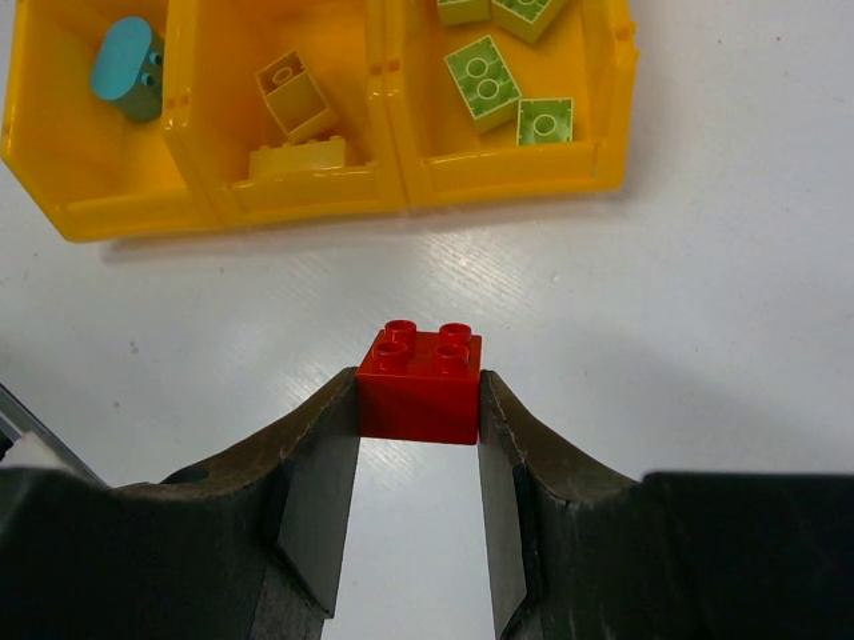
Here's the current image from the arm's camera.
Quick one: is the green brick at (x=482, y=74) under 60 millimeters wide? Yes
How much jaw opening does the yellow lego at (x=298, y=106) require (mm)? 32
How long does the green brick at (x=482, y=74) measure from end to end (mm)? 52
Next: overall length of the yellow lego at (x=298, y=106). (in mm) 50
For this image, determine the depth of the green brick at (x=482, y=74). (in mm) 320
